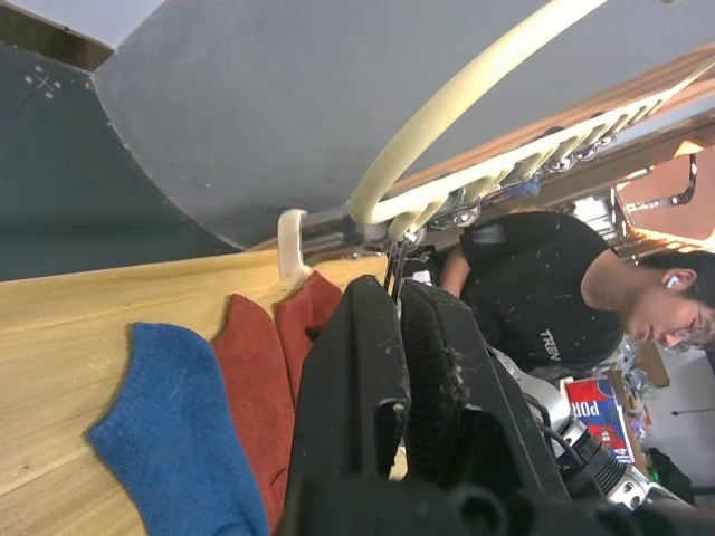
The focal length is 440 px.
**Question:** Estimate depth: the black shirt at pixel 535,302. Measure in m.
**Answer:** 0.956

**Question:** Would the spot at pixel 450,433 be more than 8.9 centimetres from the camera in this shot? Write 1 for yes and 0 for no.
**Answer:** 0

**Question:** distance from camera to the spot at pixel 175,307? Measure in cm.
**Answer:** 32.3

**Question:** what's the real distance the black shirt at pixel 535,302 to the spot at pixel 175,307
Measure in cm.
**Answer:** 82.3

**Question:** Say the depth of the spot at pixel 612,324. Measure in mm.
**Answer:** 942

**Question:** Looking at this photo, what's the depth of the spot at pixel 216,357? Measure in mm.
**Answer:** 325

